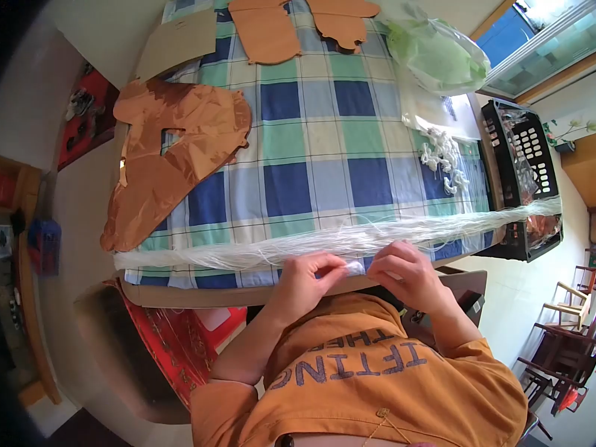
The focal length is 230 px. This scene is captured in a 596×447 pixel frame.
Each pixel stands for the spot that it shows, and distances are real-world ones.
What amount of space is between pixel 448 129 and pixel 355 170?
25.6cm

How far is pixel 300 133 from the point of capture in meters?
0.390

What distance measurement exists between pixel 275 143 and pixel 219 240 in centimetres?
19.2

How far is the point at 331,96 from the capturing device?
0.399m

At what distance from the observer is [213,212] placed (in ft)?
1.239

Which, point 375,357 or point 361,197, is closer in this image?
point 375,357

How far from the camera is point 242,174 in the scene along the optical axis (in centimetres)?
38.3

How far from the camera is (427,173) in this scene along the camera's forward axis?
1.297 feet

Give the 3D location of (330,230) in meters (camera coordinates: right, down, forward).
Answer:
(0.055, 0.011, 0.380)

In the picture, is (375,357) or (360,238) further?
(360,238)

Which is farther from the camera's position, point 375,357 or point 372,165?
point 372,165

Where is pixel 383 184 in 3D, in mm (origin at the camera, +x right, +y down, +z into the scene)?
(155, -72, 392)

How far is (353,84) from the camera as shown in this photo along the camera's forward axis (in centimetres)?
40.0

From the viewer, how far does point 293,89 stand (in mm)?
394

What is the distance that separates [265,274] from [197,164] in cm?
22.8

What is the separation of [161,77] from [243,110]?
0.896 ft

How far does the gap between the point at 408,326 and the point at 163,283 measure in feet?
2.557

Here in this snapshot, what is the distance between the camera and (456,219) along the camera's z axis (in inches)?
15.05

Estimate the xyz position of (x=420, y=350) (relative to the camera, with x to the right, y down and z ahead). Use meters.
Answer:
(0.159, 0.172, 0.238)

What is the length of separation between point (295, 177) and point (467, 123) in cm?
43.8

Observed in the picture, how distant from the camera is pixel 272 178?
38.7cm
